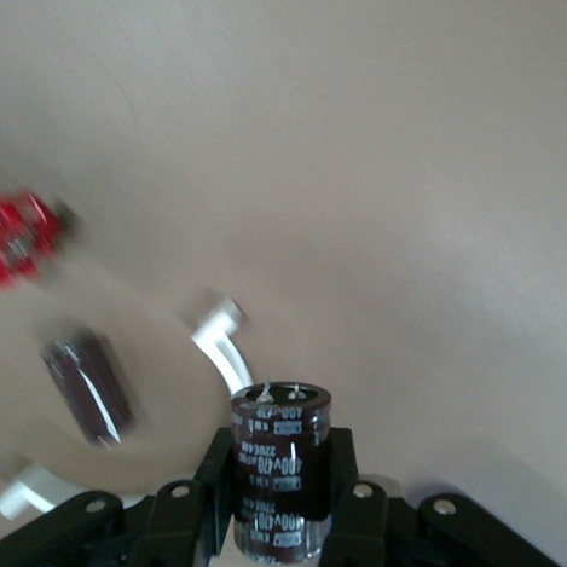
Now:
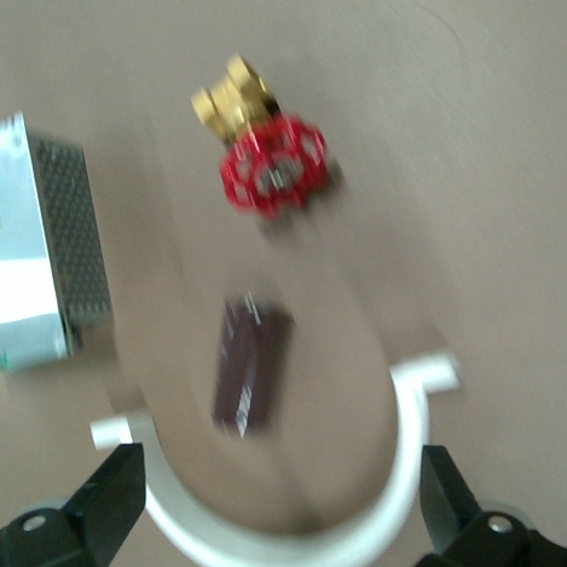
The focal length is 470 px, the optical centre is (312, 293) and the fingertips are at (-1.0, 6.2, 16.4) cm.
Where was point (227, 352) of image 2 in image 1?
[68, 390]
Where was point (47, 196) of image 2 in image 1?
out of view
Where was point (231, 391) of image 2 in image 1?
[91, 413]
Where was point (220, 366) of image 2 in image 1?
[70, 403]
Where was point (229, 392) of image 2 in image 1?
[89, 415]
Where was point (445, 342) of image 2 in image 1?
[222, 294]
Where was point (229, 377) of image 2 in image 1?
[82, 406]
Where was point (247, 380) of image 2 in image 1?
[96, 399]
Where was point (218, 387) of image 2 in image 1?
[78, 418]
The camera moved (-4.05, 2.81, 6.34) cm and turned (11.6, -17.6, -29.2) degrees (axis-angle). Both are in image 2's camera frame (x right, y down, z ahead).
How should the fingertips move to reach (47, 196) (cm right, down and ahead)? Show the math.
In image 1: out of view, so can't triangulate
Depth ≈ 25.4 cm
Right of the camera = (x − centre x) × depth / focal length = (47 − 312) × 25.4 / 470 = -14.3 cm
Down from the camera = (y − centre y) × depth / focal length = (196 − 293) × 25.4 / 470 = -5.2 cm
Offset = (right, down, depth) − fingertips = (-14.3, -5.2, 25.4) − (-1.0, 6.2, 16.4) = (-13.3, -11.4, 9.0) cm
Between the fingers? no
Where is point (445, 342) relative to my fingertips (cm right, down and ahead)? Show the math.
In image 1: (222, 294)
Lens distortion: small
Without the rotation = (222, 294) rotated by (-11.6, 17.6, 29.2) degrees = (349, 378)
Shift in x = 349 − 445 = -96 px
Pixels from centre = 349 − 312 = 37 px
Depth = (focal length × move right − pixels from centre × move ahead) / shift = (470 × (-4.05) − 37 × 6.34) / (-96) = (-1903.5 − 234.58) / (-96) = -2138.08 / (-96) = 22.3 cm
Right of the camera = (x − centre x) × depth / focal length = (445 − 312) × 22.3 / 470 = 6.3 cm
Down from the camera = (y − centre y) × depth / focal length = (342 − 293) × 22.3 / 470 = 2.3 cm
Offset = (right, down, depth) − fingertips = (6.3, 2.3, 22.3) − (-1.0, 6.2, 16.4) = (7.3, -3.9, 5.9) cm
Between the fingers? no
